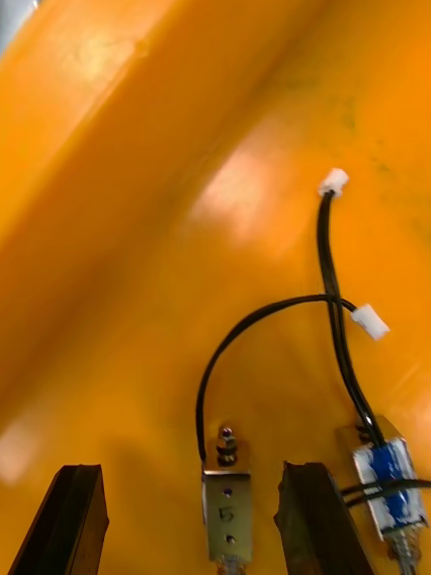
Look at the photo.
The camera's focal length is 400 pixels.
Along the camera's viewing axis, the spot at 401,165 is 11.9 cm out.
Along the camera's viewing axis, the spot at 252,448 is 12.7 cm out.
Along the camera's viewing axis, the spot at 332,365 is 12.4 cm out.
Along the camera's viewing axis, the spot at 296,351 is 12.4 cm out.
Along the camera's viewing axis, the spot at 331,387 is 12.5 cm out.
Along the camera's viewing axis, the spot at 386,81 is 11.6 cm out.
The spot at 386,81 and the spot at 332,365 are 8.5 cm apart.
